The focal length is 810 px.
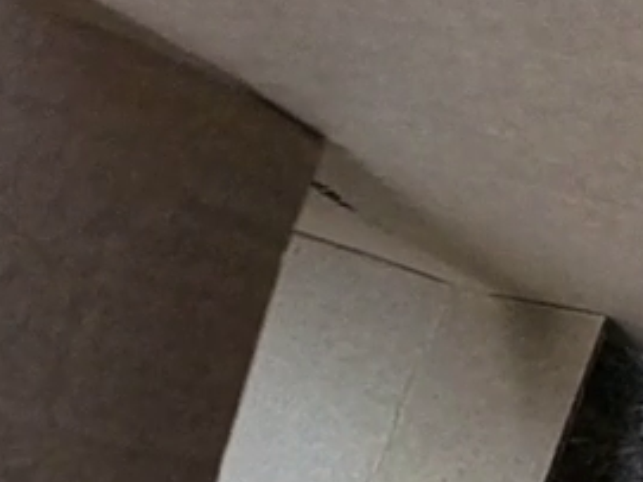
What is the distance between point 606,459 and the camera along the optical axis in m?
0.118

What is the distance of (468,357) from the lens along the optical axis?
0.135 m

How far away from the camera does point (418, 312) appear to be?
143mm

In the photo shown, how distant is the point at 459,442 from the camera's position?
0.131 meters

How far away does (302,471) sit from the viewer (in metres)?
0.147

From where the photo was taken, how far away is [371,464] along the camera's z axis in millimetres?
139

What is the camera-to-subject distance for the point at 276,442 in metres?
0.152

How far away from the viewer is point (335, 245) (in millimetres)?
157

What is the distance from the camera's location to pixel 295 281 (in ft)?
0.526
